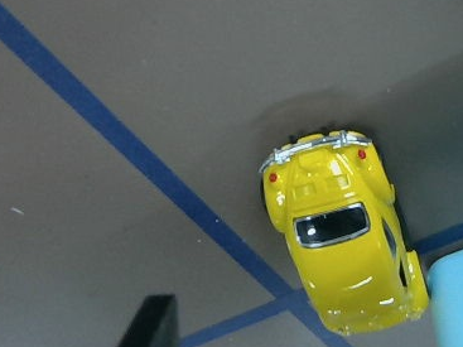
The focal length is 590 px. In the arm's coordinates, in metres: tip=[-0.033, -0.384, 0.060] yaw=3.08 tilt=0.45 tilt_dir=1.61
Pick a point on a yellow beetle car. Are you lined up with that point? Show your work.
Yellow beetle car: at (329, 196)
Going straight down, the gripper lands at: (335, 184)
Gap right in the picture: about -0.002 m
Gap up in the picture: about -0.004 m
Picture right, in the arm's axes = (cos(yaw), sin(yaw)) = (cos(3.08), sin(3.08)) = (-0.998, 0.062)
Picture up, in the arm's axes = (-sin(yaw), cos(yaw)) = (-0.062, -0.998)
Move = gap right * picture right + gap up * picture up = -0.002 * (-0.998, 0.062) + (-0.004) * (-0.062, -0.998) = (0.002, 0.004) m
Goal = tip + move = (-0.033, -0.384) + (0.002, 0.004) = (-0.031, -0.380) m
Length of the move = sqrt(0.002^2 + 0.004^2) = 0.004 m
Lined up (within 0.02 m)? 0.004 < 0.02, so yes
